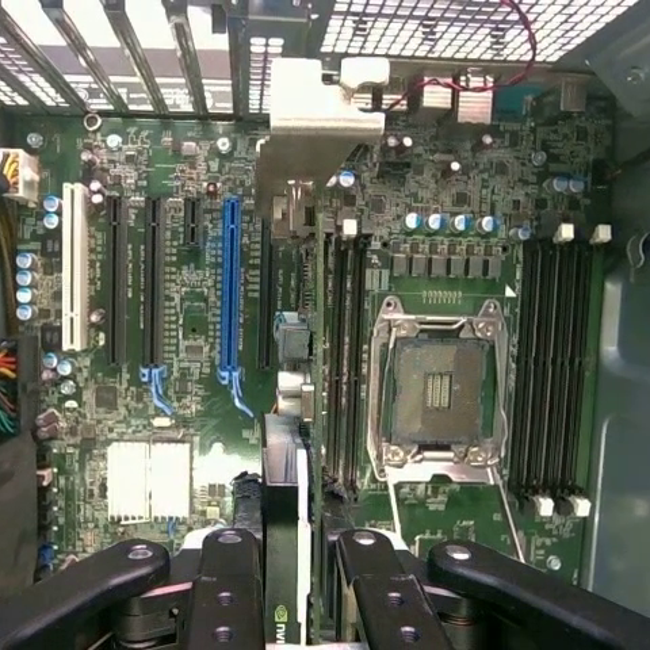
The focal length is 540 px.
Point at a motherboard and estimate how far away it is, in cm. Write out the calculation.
Location: (171, 308)
Opposite edges: (41, 341), (596, 341)
Size in pixels = 596 - 41 = 555 px
Actual size ≈ 30.6 cm
Distance from the camera = focal length * actual size / size in pixels = 540 * 30.6 / 555 = 29.8 cm
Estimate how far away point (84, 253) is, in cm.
27.9
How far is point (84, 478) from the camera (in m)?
0.295
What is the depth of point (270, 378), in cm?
29.2
